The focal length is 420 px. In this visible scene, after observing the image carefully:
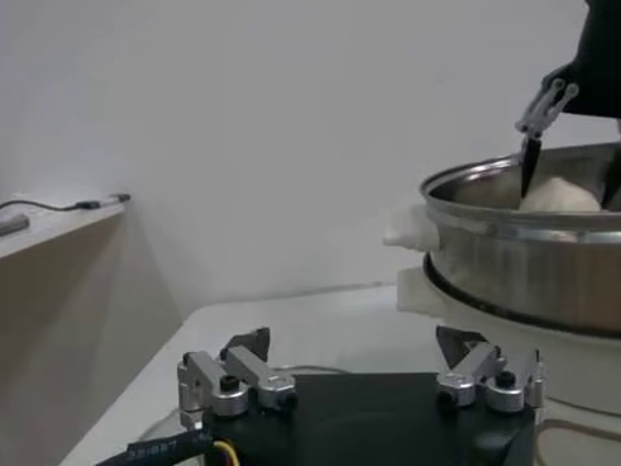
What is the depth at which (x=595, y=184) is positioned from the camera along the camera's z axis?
1.372 ft

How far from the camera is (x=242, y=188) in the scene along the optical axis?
705 millimetres

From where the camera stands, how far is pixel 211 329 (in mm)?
657

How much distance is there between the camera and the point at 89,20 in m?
0.66

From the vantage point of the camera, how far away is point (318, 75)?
641 millimetres

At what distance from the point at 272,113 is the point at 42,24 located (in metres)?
0.39

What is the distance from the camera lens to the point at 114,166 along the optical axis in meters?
0.72

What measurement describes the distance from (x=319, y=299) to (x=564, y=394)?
472 mm

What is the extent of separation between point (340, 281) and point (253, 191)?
8.47 inches

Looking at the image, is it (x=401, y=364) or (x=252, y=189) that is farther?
(x=252, y=189)

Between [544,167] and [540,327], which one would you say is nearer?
[540,327]

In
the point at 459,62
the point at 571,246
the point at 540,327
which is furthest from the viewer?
the point at 459,62

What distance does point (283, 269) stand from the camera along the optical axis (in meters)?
0.73

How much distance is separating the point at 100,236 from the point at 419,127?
1.906 ft

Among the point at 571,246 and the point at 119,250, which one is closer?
the point at 571,246

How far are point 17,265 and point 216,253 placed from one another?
381 mm

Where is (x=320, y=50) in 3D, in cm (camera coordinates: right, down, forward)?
(1.6, -27.6, 63.0)

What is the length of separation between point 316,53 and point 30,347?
2.539 feet

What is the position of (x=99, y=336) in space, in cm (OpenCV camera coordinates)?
(-40.4, 19.8, 81.4)

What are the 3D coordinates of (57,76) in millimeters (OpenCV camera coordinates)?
(-410, -253, 694)

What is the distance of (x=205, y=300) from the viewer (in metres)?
0.77

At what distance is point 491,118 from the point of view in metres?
0.62

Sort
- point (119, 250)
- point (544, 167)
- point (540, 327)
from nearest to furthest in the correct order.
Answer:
point (540, 327) < point (544, 167) < point (119, 250)
